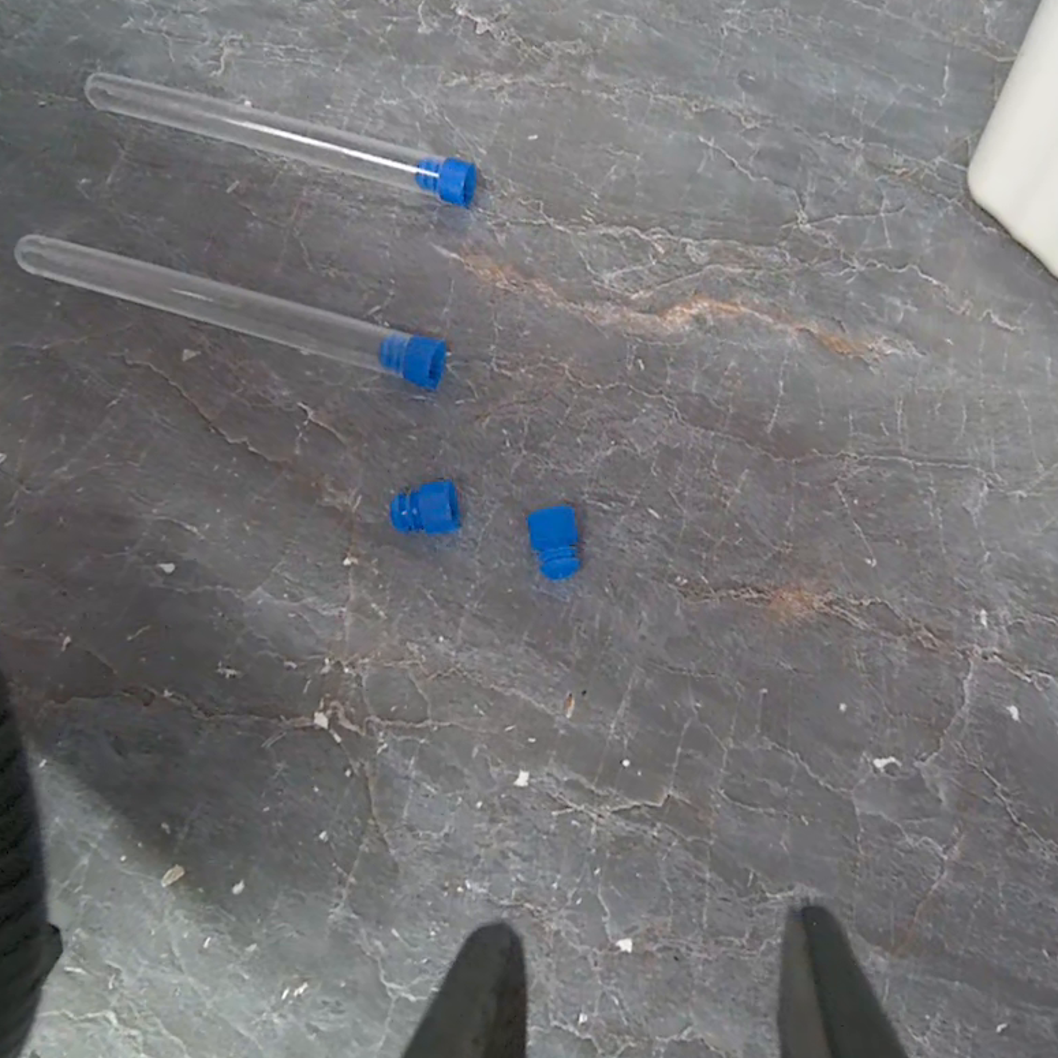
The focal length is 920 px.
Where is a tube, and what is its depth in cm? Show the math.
Location: (230, 307)
Opposite edges: (15, 253), (444, 367)
Apparent size = sqrt((444 - 15)^2 + (367 - 253)^2) = 444 px
True size: about 17.0 cm
Distance from the camera = focal length * true size / apparent size = 920 * 17.0 / 444 = 35.2 cm
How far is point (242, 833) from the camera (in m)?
0.270
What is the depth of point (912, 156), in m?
0.400
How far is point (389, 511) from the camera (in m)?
0.314
